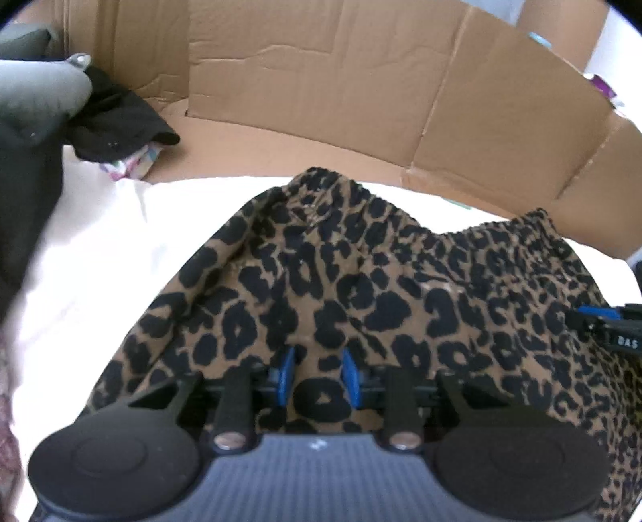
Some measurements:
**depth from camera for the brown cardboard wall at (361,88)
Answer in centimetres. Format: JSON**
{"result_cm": 25.4}

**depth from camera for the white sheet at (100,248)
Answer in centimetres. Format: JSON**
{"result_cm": 15.1}

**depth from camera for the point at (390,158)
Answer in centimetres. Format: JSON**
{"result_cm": 30.9}

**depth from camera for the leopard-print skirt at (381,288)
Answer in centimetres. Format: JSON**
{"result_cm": 16.6}

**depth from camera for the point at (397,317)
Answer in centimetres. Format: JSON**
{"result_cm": 15.7}

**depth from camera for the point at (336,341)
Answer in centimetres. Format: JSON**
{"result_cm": 14.7}

